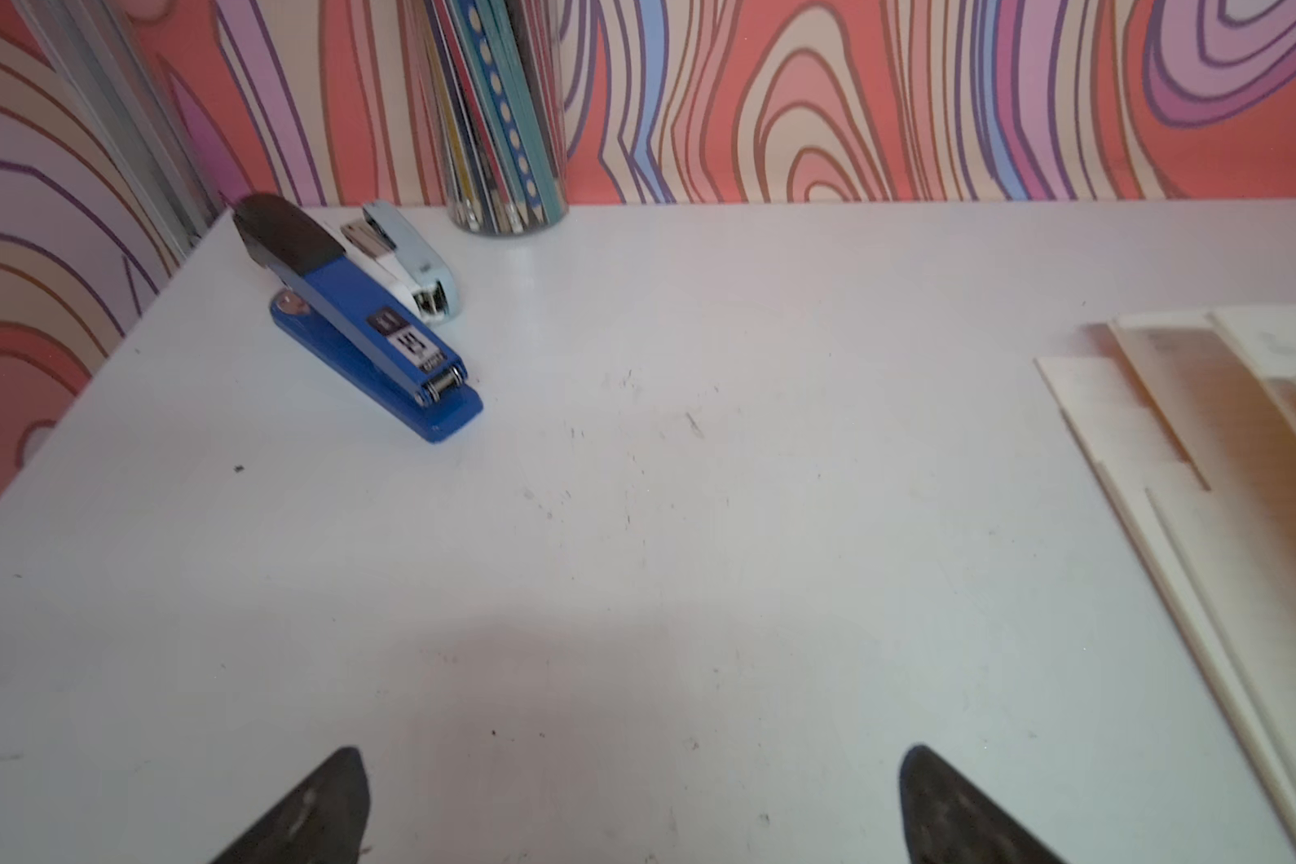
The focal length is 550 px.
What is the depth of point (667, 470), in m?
0.248
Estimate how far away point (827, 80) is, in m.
0.385
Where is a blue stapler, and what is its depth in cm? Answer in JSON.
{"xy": [332, 308], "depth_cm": 24.7}
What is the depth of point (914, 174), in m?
0.430
